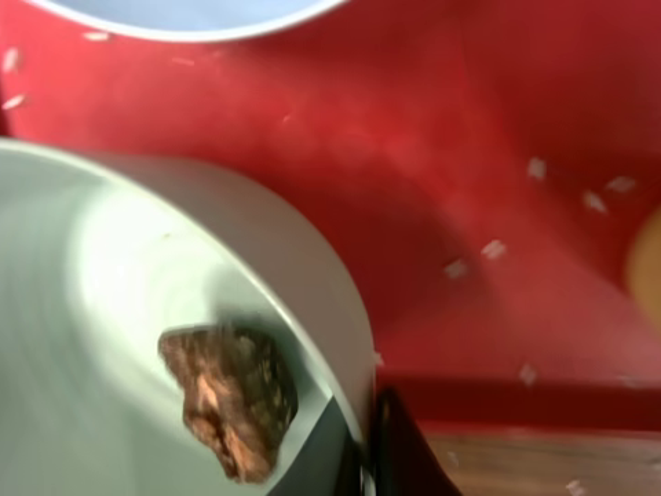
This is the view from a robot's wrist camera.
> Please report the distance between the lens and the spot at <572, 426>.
15.6 centimeters or so.
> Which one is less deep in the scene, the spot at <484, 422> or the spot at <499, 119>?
Looks like the spot at <499, 119>.
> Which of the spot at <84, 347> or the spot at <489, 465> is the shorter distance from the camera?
It looks like the spot at <84, 347> is nearer.
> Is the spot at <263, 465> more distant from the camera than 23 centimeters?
no
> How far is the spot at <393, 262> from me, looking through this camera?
14.3 centimeters from the camera.
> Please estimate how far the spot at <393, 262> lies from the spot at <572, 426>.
They're about 9.3 centimeters apart.
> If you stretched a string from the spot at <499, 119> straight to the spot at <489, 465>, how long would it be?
Straight line: 14.7 centimeters.
